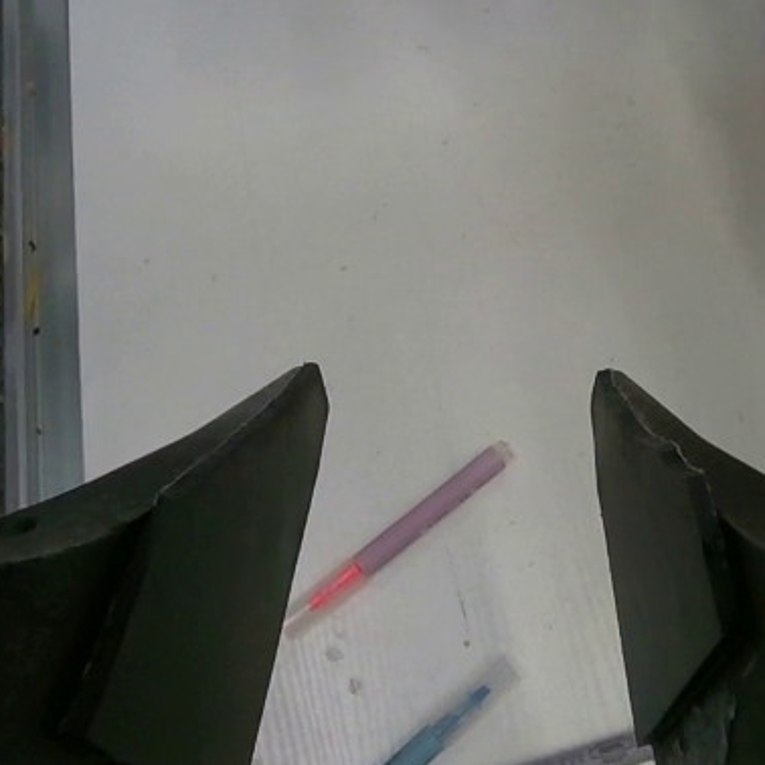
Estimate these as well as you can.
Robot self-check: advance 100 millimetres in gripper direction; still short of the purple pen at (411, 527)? No.
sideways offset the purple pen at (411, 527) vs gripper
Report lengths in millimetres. left: 28
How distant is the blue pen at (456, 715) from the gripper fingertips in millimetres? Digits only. 219
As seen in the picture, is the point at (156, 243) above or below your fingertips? Above.
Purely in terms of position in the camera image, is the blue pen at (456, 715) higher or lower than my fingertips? Lower.
